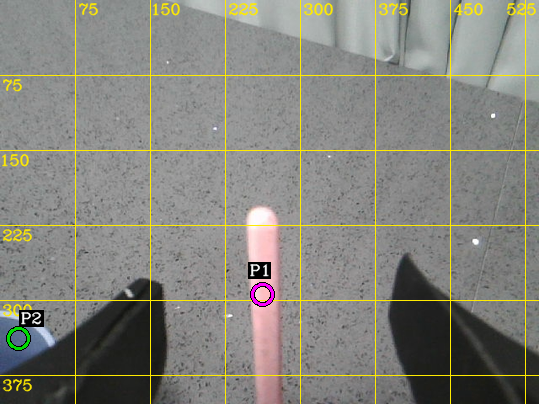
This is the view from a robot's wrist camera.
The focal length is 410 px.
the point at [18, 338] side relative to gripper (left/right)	Left
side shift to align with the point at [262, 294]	0.4 cm to the left
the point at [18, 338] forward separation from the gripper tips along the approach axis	5.8 cm
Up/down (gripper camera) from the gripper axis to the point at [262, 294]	Up
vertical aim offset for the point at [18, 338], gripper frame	6.0 cm down
